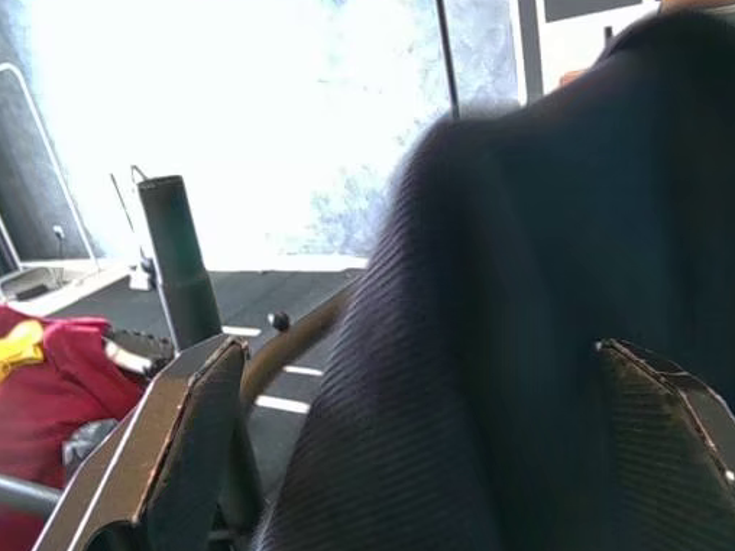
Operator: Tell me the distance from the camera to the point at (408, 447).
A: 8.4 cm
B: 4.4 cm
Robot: A
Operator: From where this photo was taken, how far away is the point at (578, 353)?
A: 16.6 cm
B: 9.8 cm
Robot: B
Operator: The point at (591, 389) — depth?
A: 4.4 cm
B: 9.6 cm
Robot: B
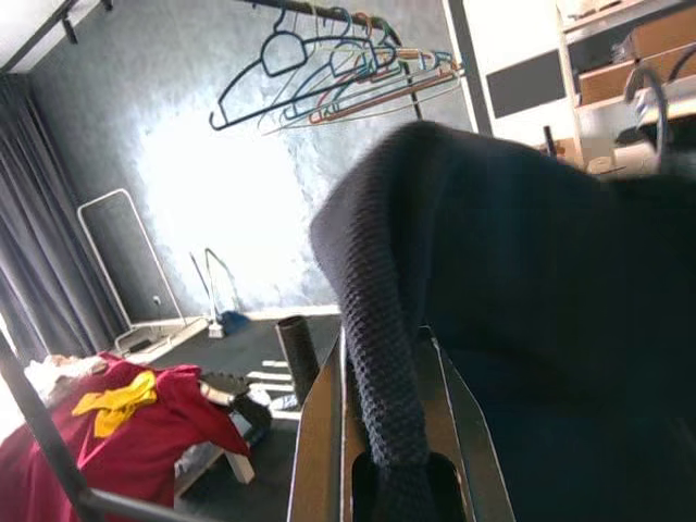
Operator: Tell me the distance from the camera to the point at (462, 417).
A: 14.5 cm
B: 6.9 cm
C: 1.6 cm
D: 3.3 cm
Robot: B
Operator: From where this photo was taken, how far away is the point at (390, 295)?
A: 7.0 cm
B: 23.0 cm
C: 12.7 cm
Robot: A
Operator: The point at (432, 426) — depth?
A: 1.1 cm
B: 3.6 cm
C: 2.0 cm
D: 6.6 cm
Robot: D
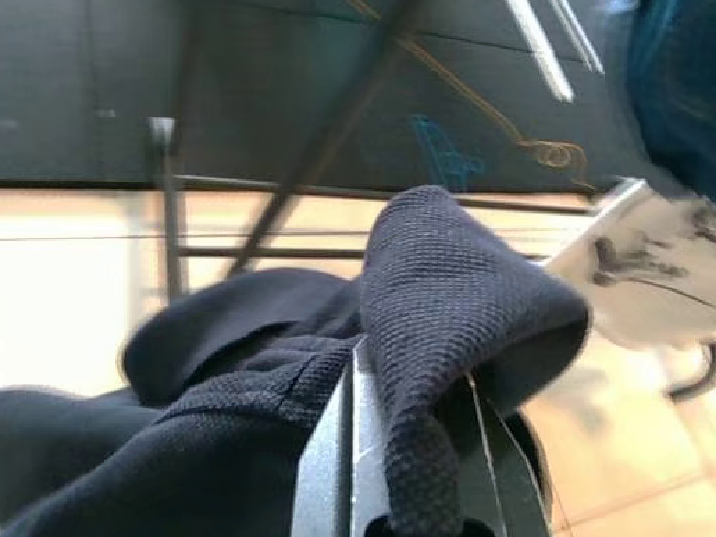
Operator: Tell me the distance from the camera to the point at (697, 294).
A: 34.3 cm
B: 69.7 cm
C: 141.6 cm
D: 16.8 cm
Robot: B
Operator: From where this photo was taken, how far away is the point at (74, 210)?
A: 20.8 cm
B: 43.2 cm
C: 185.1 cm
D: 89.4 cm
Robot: D
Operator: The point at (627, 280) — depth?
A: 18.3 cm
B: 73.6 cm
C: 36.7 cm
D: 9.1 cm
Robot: B
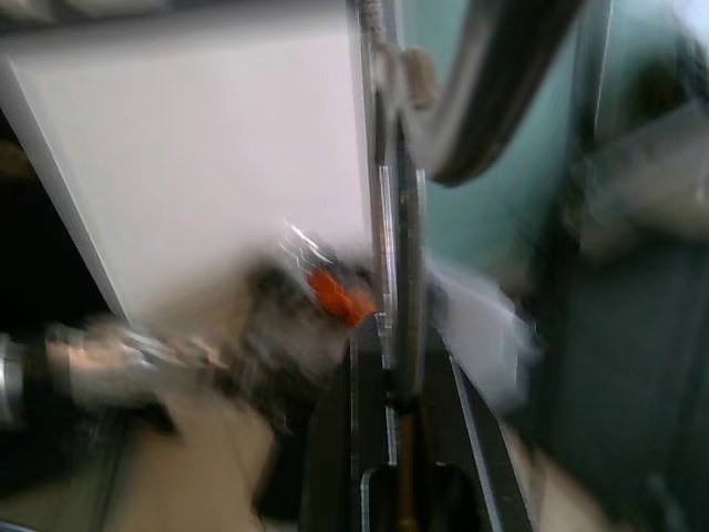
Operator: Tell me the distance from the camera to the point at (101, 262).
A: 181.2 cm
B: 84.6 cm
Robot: B
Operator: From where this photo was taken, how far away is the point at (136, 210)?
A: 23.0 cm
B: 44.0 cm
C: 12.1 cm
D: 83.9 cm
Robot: D
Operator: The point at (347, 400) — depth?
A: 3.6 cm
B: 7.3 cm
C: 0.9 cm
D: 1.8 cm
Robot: B
